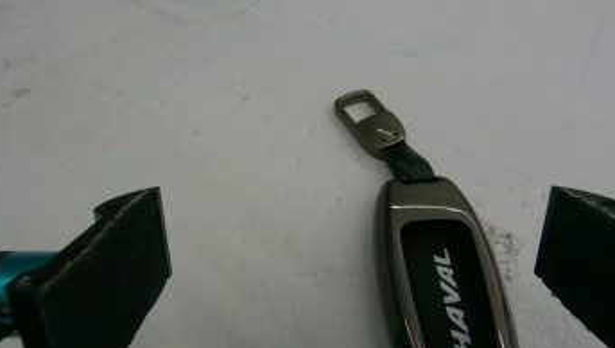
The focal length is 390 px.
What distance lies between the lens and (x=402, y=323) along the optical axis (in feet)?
0.390

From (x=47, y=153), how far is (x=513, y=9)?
285 millimetres

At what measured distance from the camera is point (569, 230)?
0.082 metres

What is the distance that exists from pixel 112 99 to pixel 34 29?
0.102 m

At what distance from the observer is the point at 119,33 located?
0.251m

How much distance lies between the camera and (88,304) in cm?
6.3

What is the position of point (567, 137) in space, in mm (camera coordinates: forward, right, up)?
(185, 124, 17)

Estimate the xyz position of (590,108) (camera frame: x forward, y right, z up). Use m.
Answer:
(0.196, 0.143, 0.033)

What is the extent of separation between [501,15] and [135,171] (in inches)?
9.31

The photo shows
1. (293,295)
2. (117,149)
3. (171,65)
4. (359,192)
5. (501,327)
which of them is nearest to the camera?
(501,327)

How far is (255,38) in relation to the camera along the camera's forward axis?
243mm

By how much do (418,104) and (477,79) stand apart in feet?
0.132

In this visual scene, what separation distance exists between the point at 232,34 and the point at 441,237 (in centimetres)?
18.0

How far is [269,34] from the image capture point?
244 mm

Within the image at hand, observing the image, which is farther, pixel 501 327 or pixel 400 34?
pixel 400 34

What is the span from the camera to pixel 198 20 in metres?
0.257

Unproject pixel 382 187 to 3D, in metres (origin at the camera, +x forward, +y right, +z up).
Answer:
(0.154, 0.030, -0.005)

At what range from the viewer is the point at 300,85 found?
214mm

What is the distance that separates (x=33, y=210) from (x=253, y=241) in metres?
0.099

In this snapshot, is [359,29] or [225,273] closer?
[225,273]

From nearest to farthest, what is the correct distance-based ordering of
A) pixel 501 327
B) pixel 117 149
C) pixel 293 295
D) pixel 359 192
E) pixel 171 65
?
pixel 501 327
pixel 293 295
pixel 359 192
pixel 117 149
pixel 171 65

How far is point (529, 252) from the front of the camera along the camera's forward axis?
0.149 meters
